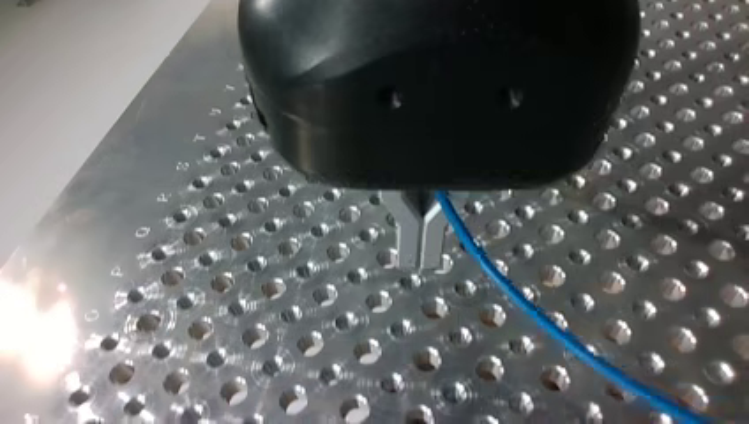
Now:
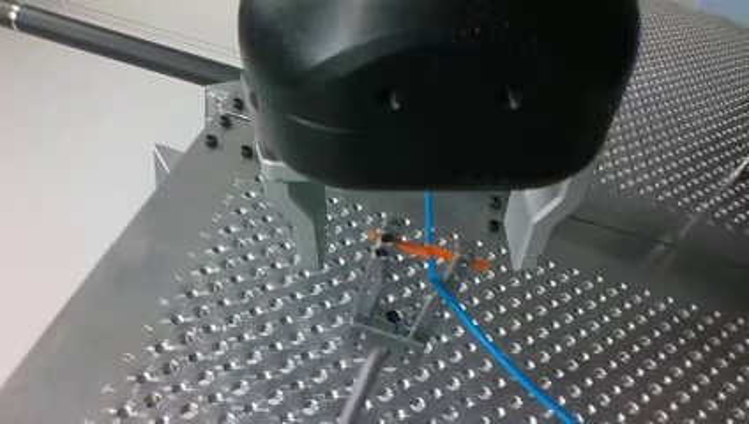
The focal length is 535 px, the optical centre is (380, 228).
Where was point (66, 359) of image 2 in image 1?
[151, 121]
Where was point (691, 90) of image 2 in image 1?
out of view
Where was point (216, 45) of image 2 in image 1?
out of view
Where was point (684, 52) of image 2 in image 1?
out of view
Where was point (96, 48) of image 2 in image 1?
out of view
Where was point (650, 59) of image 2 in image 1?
out of view
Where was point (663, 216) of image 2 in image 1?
out of view
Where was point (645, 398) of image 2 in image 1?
out of view
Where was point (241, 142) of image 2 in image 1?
out of view
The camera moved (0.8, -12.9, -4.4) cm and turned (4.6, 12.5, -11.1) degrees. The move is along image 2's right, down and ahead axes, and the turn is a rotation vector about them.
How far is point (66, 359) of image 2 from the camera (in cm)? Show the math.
Match in image 1: (151, 121)
Lens distortion: small
Corrected for the turn = (151, 121) rotated by (-4.6, -12.5, 11.1) degrees = (27, 96)
Disparity in y = 96 − 359 = -263 px
Pixels from centre = 96 − 228 = -132 px
Depth = (focal length × move down − pixels from centre × move ahead) / disparity = (535 × (-12.9) − (-132) × (-4.4)) / (-263) = (-6901.5 − 580.8) / (-263) = -7482.3 / (-263) = 28.4 cm
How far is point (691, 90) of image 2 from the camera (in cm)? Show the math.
Match in image 1: out of view, so can't triangulate
Estimated depth ≈ 72.9 cm
